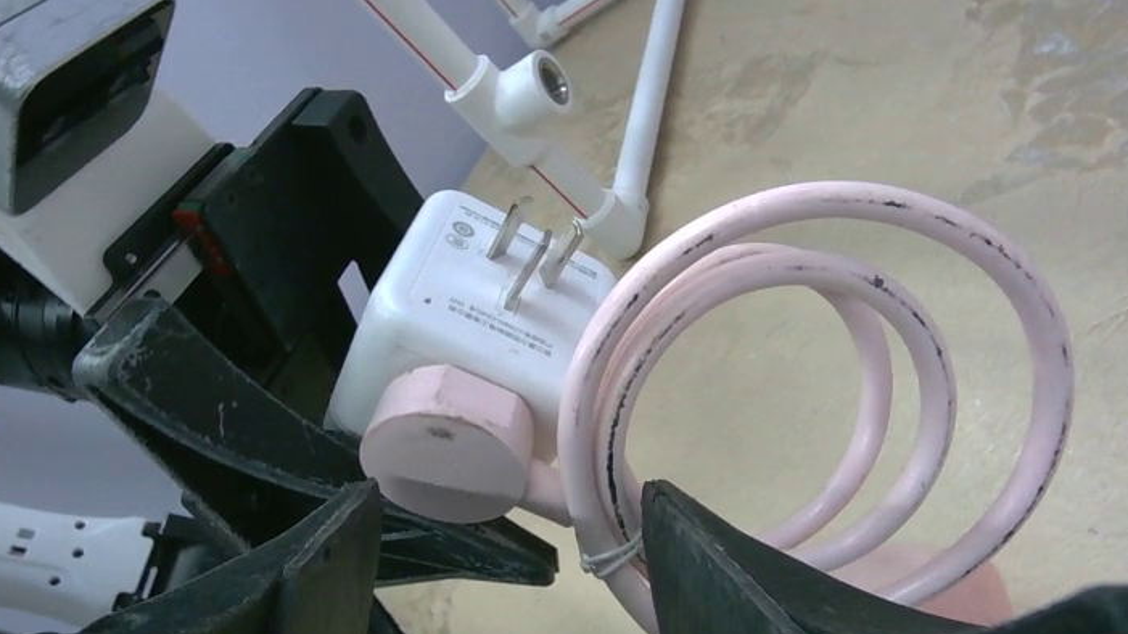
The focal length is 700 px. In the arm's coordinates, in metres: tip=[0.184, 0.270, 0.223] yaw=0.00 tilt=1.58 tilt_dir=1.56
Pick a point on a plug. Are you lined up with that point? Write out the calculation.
Plug: at (491, 288)
Going straight down, the gripper lands at: (512, 493)
Gap right in the image ≈ 0.011 m, ignoring height (the point only appears left of the landing spot because of the viewpoint)
Gap up in the image ≈ 0.041 m
Image right, in the arm's axes = (cos(yaw), sin(yaw)) = (cos(0.00), sin(0.00)) = (1.000, 0.000)
Image up, in the arm's axes = (-sin(yaw), cos(yaw)) = (0.000, 1.000)
Move = gap right · image right + gap up · image up = 0.011 · (1.000, 0.000) + 0.041 · (0.000, 1.000) = (0.011, 0.041) m
New position = tip + move = (0.184, 0.270) + (0.011, 0.041) = (0.195, 0.311) m
Length of the move = √(0.011² + 0.041²) = 0.042 m
Lined up (within 0.02 m)? 0.042 ≥ 0.02, so no
